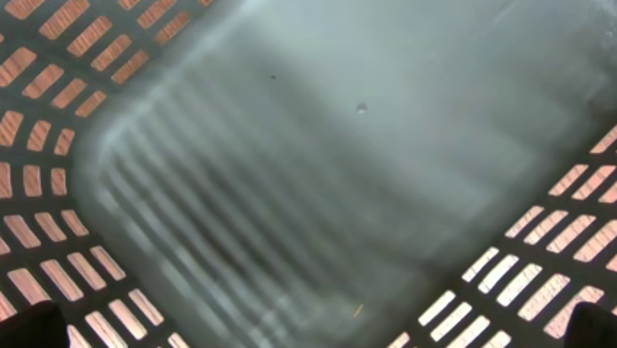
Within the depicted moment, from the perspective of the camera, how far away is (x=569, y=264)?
220 millimetres

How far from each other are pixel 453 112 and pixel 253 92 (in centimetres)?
12.9

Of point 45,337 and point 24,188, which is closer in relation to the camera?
point 45,337

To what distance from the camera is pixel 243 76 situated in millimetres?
305

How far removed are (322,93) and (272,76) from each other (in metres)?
0.03

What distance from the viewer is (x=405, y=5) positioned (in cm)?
30.6

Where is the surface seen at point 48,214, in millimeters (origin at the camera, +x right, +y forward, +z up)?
(-150, 272, -23)

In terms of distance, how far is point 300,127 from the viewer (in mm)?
303

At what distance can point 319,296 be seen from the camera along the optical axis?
0.30 m

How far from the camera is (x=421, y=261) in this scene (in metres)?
0.30

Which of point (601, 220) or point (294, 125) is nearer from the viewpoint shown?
point (601, 220)

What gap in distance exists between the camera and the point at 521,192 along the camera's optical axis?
0.975 feet

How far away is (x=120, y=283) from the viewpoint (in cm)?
27.8

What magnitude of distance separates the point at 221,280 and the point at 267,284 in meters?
0.03

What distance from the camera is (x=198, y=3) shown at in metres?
0.29

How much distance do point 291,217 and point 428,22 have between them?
0.507 feet

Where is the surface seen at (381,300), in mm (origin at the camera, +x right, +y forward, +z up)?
(46, 294, -78)

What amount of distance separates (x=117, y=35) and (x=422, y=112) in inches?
7.45

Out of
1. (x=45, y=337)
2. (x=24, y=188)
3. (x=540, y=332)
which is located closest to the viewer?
(x=45, y=337)

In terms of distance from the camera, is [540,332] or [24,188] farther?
[24,188]

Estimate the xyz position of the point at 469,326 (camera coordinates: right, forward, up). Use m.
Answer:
(0.081, 0.240, -0.077)

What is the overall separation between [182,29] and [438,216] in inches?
7.92

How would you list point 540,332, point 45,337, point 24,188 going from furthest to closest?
point 24,188, point 540,332, point 45,337
